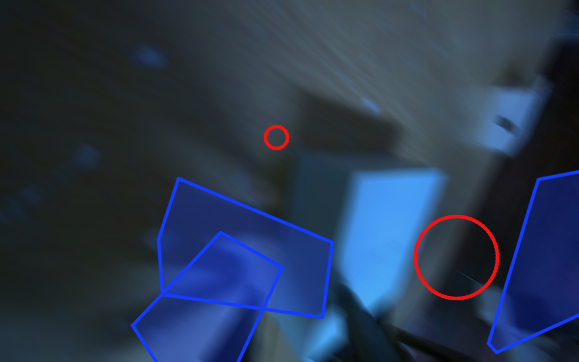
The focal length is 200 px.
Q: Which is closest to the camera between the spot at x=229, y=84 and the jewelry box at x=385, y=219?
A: spot at x=229, y=84
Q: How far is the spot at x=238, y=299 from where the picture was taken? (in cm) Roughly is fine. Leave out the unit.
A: 10
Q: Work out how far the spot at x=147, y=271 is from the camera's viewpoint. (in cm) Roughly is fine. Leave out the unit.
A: 7
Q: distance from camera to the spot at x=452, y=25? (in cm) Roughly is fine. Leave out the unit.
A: 14
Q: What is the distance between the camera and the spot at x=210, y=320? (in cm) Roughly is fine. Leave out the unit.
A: 10
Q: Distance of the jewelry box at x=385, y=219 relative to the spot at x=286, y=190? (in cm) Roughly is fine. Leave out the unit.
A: 5
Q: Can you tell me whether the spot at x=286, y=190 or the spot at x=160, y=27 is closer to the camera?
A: spot at x=160, y=27
